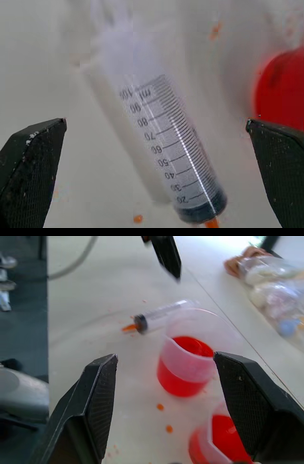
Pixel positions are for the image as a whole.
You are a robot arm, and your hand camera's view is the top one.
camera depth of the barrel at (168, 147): 15.5 centimetres.
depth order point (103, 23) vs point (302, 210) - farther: Point (103, 23).
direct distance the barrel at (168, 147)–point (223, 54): 8.8 centimetres.
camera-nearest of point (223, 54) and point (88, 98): Point (88, 98).
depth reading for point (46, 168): 8.0 centimetres.
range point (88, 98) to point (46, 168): 8.2 centimetres.
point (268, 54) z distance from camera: 21.4 centimetres.
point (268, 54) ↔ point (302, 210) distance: 16.8 centimetres.
